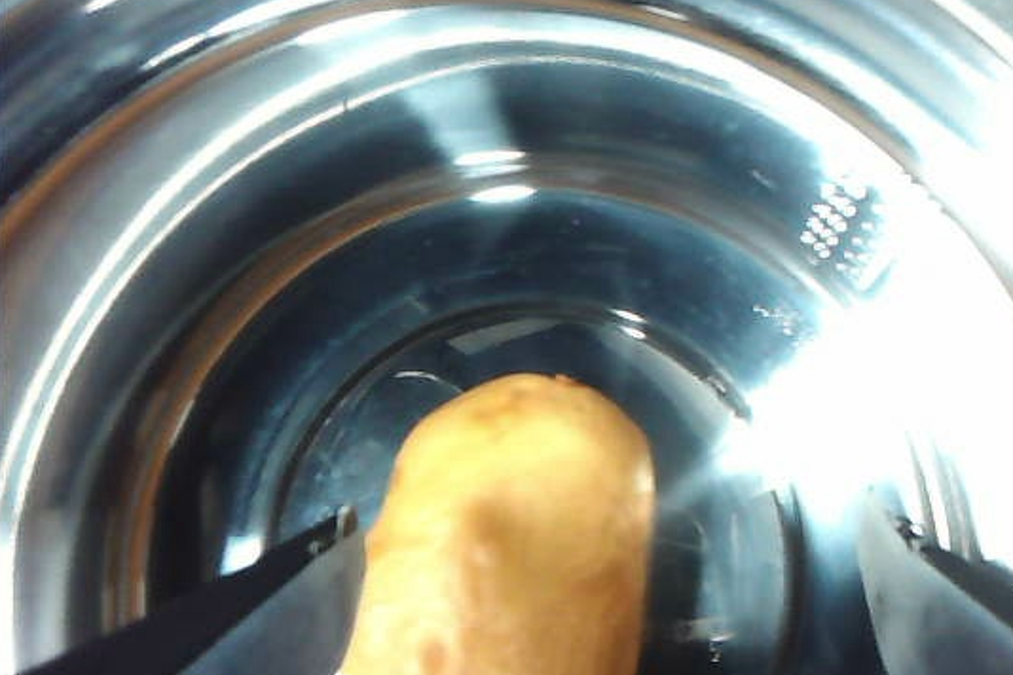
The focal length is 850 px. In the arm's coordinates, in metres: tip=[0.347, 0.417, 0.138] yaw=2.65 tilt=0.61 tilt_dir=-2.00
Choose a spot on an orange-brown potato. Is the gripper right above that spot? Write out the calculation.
Orange-brown potato: at (497, 600)
Going straight down, the gripper lands at: (619, 536)
Error right in the picture ≈ -0.020 m
Error up in the picture ≈ -0.011 m
Picture right, in the arm's axes = (cos(yaw), sin(yaw)) = (cos(2.65), sin(2.65)) = (-0.882, 0.472)
Picture up, in the arm's axes = (-sin(yaw), cos(yaw)) = (-0.472, -0.882)
Move = error right * picture right + error up * picture up = -0.020 * (-0.882, 0.472) + (-0.011) * (-0.472, -0.882) = (0.023, 0.000) m
Target = tip + move = (0.347, 0.417) + (0.023, 0.000) = (0.370, 0.417) m
Distance to move = sqrt(0.023^2 + 0.000^2) = 0.023 m
Lined up (within 0.02 m)? 0.023 >= 0.02, so no
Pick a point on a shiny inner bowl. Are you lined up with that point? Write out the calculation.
Shiny inner bowl: at (566, 143)
Going straight down, the gripper lands at: (619, 536)
Error right in the picture ≈ -0.014 m
Error up in the picture ≈ 0.087 m
Picture right, in the arm's axes = (cos(yaw), sin(yaw)) = (cos(2.65), sin(2.65)) = (-0.882, 0.472)
Picture up, in the arm's axes = (-sin(yaw), cos(yaw)) = (-0.472, -0.882)
Move = error right * picture right + error up * picture up = -0.014 * (-0.882, 0.472) + 0.087 * (-0.472, -0.882) = (-0.029, -0.083) m
Target = tip + move = (0.347, 0.417) + (-0.029, -0.083) = (0.318, 0.334) m
Distance to move = sqrt((-0.029)^2 + (-0.083)^2) = 0.088 m
Lined up (within 0.02 m)? 0.088 >= 0.02, so no
